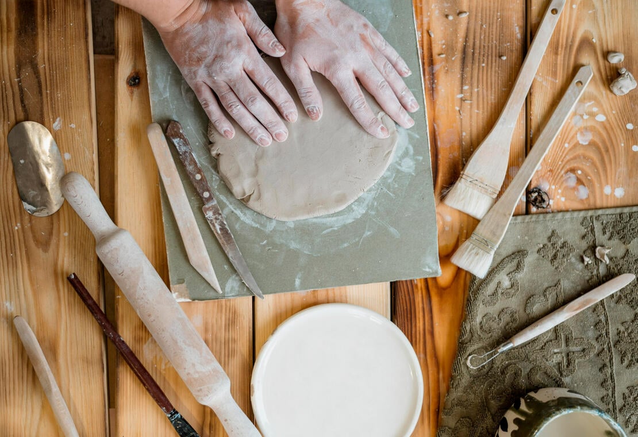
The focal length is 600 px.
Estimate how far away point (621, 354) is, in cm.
67.2
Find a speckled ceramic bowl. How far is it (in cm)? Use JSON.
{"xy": [557, 417], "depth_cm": 62.9}
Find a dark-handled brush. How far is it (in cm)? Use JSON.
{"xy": [134, 361], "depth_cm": 63.9}
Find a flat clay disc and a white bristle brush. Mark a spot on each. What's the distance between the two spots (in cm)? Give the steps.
Flat clay disc: at (307, 158), depth ≈ 64.6 cm
White bristle brush: at (511, 197), depth ≈ 67.4 cm
Offset across the image ≈ 23.2 cm
Depth offset = 67.4 - 64.6 = 2.8 cm
Distance = √(offset across the image² + depth offset²) = √(23.2² + 2.8²) = 23.4 cm
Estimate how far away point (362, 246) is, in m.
0.657
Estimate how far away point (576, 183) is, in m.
0.697
